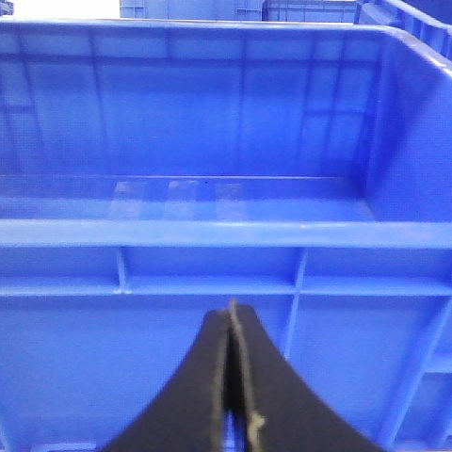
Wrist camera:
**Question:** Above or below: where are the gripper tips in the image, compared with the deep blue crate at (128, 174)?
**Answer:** below

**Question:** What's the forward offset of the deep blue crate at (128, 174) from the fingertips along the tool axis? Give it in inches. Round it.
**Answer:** 14 inches

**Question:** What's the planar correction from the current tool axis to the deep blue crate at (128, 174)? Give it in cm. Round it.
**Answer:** 10 centimeters left and 6 centimeters down

